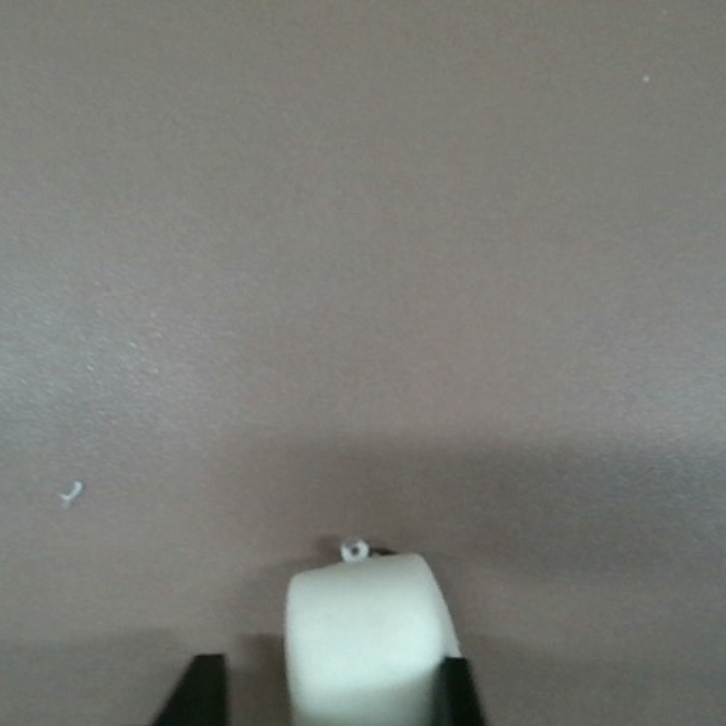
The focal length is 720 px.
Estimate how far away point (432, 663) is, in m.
0.146
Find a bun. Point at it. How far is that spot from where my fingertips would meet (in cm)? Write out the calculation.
Where the fingertips would meet: pixel (325, 723), depth ≈ 16.4 cm
Bun: pixel (365, 704), depth ≈ 14.2 cm
Ahead = object depth - fingertip depth = 14.2 - 16.4 = -2.2 cm
Right of the fingertips ≈ 0.9 cm
Down from the fingertips ≈ -1.2 cm
Total distance = √(ahead² + right² + down²) = √((-2.2)² + 0.9² + (-1.2)²) = 2.7 cm
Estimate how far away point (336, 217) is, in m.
0.181
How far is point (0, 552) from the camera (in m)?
0.177
